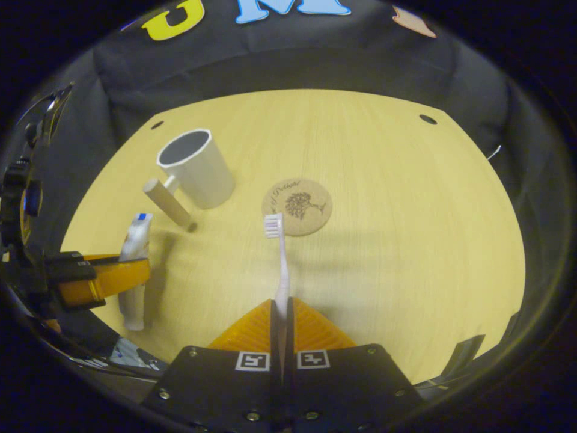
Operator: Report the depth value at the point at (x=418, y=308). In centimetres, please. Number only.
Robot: 16.9
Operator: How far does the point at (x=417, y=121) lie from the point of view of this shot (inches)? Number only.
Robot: 14.3
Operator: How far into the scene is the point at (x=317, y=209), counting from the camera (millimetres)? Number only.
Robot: 253
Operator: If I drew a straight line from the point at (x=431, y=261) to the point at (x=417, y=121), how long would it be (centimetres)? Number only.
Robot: 41.7
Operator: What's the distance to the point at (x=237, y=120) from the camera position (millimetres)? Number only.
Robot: 421
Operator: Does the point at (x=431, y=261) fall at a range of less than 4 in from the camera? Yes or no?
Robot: no
